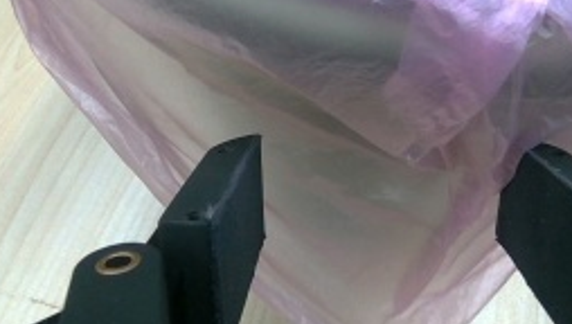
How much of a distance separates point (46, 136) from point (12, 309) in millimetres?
98

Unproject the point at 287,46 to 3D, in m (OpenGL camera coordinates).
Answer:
(0.000, 0.022, -0.091)

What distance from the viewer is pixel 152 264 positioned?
6.9 centimetres

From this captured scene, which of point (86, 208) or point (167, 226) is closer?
point (167, 226)

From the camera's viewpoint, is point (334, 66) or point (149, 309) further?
point (334, 66)

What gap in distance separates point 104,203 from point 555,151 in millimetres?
250

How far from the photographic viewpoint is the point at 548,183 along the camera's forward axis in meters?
0.082

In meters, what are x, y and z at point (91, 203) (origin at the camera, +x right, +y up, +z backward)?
(-0.107, -0.023, -0.285)

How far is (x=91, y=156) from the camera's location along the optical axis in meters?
0.298

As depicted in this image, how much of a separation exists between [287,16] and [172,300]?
5.2 cm

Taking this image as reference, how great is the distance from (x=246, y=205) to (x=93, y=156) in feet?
0.755

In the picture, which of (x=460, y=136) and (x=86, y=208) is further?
(x=86, y=208)

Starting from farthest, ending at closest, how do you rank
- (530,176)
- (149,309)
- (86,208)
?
(86,208) > (530,176) > (149,309)

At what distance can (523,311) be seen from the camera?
244 millimetres

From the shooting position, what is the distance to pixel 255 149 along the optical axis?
10.1cm

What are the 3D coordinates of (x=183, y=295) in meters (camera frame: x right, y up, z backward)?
(-0.015, -0.020, -0.076)

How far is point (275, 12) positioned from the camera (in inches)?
3.51

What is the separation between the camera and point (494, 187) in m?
0.102

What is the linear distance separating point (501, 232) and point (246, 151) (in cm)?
6.1

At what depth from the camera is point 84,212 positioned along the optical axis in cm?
28.4

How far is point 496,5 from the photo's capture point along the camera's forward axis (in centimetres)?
7.5

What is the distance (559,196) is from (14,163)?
29.9 centimetres

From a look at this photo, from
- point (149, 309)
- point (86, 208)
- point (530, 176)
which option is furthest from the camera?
point (86, 208)
